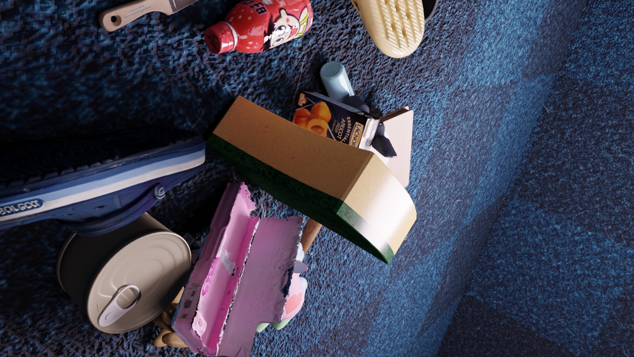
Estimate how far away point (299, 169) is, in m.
0.56
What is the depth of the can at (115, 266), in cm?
52.4
